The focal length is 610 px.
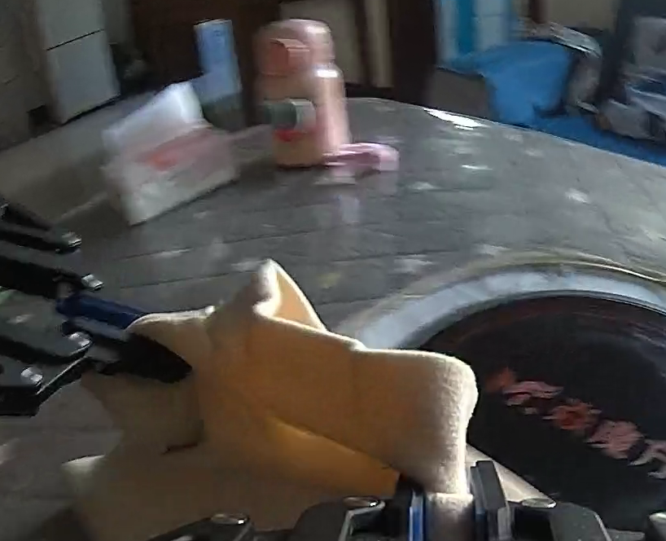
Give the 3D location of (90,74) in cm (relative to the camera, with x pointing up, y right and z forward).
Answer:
(151.1, -190.6, 424.6)

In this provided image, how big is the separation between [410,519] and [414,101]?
3.01 m

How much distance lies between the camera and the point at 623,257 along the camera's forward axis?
1.355ft

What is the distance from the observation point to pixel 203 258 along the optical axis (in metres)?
0.52

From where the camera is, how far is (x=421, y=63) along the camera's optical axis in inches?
112.65

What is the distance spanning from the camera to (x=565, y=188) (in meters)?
0.53

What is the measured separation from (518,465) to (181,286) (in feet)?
1.01

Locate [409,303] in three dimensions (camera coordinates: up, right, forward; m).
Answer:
(-0.023, 0.052, 0.413)

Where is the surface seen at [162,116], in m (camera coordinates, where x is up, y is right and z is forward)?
(0.166, -0.186, 0.620)

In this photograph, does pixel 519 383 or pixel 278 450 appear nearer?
pixel 278 450

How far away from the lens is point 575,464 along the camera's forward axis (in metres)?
0.27

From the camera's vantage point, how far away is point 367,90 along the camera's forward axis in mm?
3020

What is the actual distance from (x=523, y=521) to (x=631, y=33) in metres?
1.95

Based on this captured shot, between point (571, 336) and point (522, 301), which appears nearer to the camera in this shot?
point (571, 336)

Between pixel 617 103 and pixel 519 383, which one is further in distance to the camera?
pixel 617 103

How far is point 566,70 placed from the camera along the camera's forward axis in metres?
1.62

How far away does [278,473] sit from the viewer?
0.603 feet

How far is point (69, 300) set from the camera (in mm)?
246

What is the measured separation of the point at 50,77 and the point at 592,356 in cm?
465.3

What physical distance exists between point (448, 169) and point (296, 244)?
188 mm

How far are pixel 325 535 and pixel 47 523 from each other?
0.924 feet

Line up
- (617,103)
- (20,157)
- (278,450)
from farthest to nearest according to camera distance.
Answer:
(20,157)
(617,103)
(278,450)

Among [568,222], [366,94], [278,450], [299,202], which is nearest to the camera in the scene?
[278,450]
